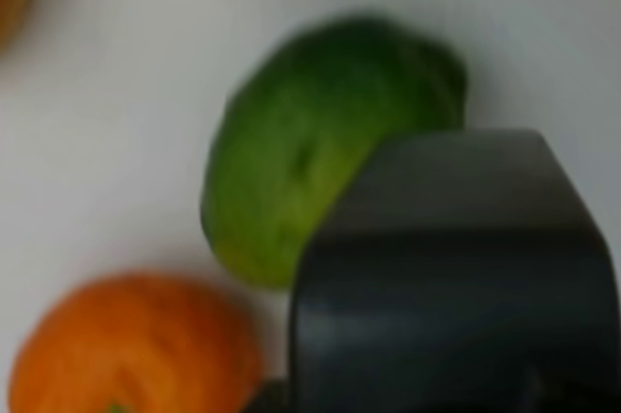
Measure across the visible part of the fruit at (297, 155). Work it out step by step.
True size ≈ 8.1 cm
Edge pixels: (209, 236), (425, 38)
Size in pixels = sqrt((425 - 209)^2 + (236 - 38)^2) = 293 px
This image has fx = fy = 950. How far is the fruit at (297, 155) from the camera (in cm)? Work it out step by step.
Distance from the camera = focal length * true size / size in pixels = 950 * 8.1 / 293 = 26.3 cm
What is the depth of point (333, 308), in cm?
9.7
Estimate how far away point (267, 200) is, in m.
0.242
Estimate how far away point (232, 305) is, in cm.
28.8
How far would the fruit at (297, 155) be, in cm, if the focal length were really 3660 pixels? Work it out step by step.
Distance from the camera = focal length * true size / size in pixels = 3660 * 8.1 / 293 = 101.2 cm
